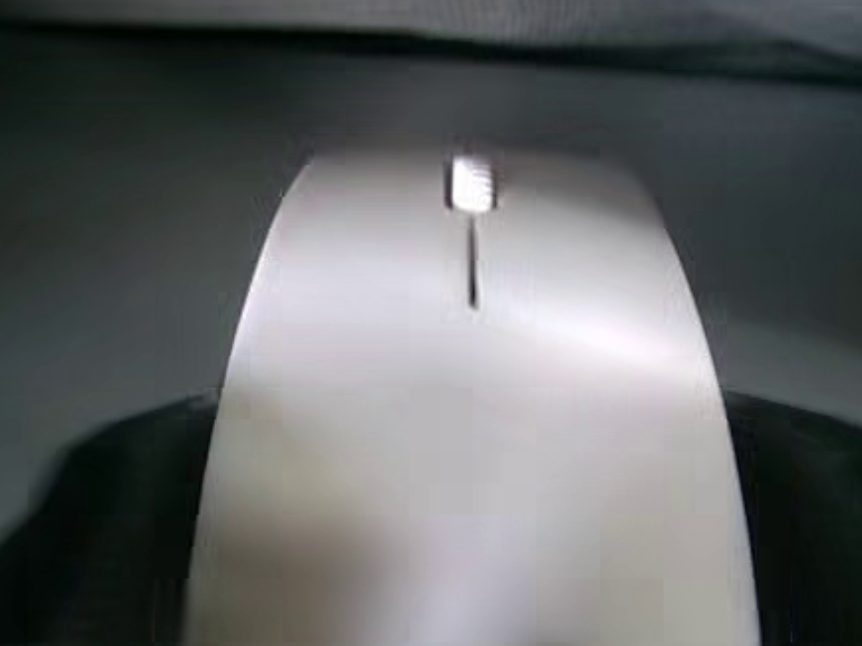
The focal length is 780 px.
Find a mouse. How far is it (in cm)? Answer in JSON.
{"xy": [473, 609], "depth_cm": 6.5}
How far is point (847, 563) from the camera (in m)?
0.064
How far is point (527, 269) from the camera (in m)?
0.087
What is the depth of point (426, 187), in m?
0.096
